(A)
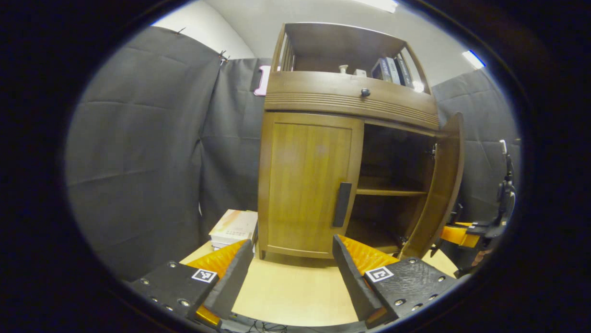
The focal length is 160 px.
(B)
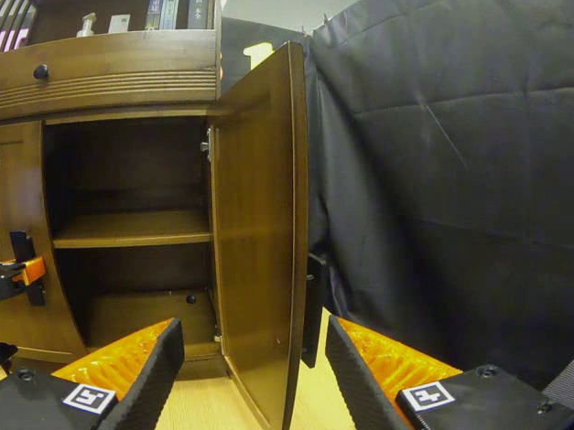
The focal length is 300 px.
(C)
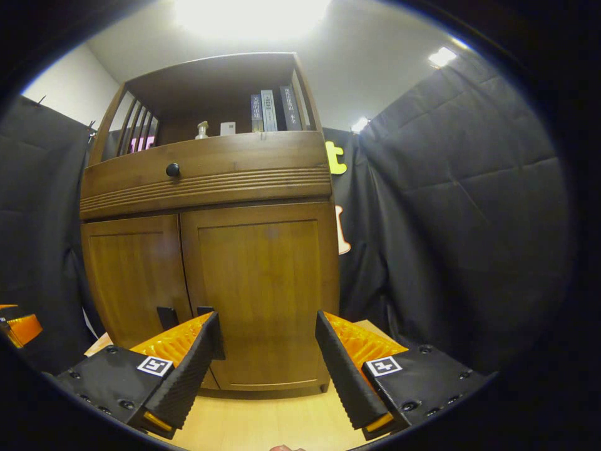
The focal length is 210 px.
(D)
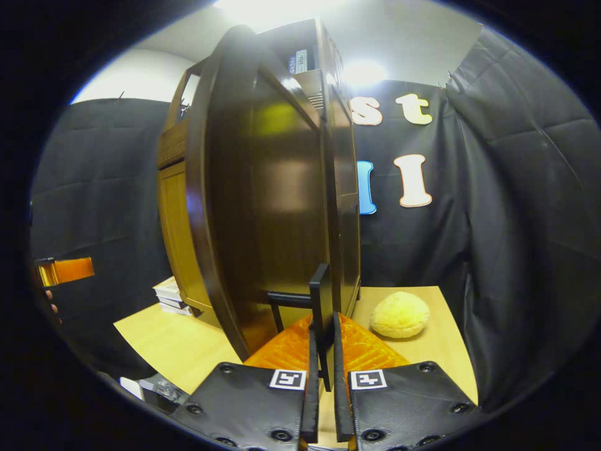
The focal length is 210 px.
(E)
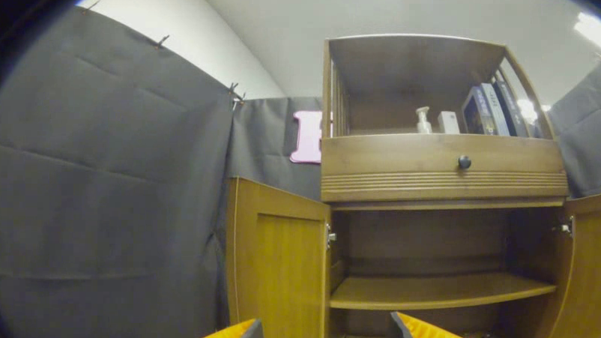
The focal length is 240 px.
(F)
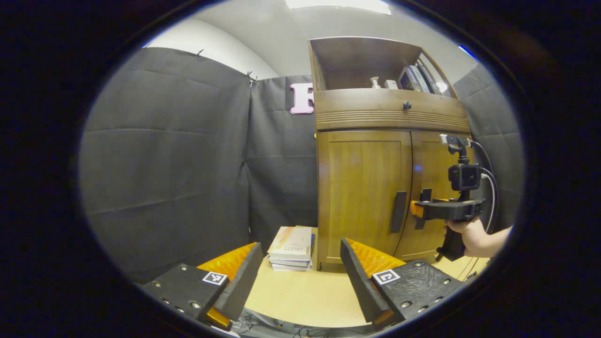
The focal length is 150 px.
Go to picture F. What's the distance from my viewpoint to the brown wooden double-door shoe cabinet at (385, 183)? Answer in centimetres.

40 centimetres

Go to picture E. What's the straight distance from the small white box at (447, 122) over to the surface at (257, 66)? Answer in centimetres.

210 centimetres

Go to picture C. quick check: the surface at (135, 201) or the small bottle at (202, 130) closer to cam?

the surface at (135, 201)

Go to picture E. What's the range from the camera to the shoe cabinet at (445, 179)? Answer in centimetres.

41 centimetres

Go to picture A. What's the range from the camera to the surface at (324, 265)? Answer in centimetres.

52 centimetres

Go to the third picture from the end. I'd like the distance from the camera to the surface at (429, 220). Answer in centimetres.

86 centimetres

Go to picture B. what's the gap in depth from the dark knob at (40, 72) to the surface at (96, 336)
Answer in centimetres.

27 centimetres

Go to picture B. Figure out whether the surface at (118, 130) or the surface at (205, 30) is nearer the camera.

the surface at (205, 30)

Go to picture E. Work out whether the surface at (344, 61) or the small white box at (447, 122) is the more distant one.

the surface at (344, 61)

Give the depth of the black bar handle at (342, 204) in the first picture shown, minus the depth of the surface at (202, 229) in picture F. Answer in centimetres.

-32 centimetres

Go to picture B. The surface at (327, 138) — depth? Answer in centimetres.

115 centimetres

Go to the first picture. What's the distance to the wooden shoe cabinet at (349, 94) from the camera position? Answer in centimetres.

39 centimetres

